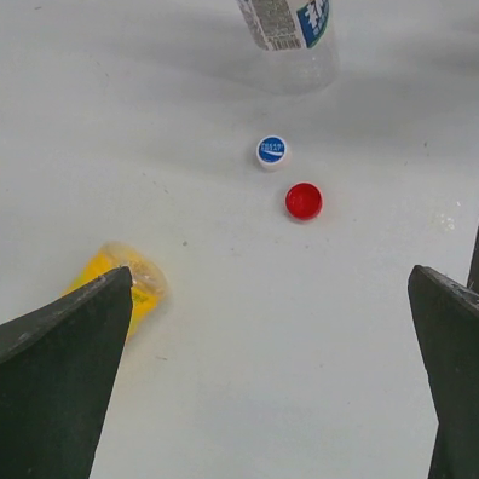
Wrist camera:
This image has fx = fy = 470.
**If the yellow bottle at pixel [149, 283] started tipping sideways toward the red cap at pixel [303, 198], which side of the yellow bottle at pixel [149, 283], left or right as the camera sees it, would need a brace?**
Right

**If an object sitting exactly at the photo's centre swapped places with the yellow bottle at pixel [149, 283], which way would the yellow bottle at pixel [149, 283] move, right or left?**
Right

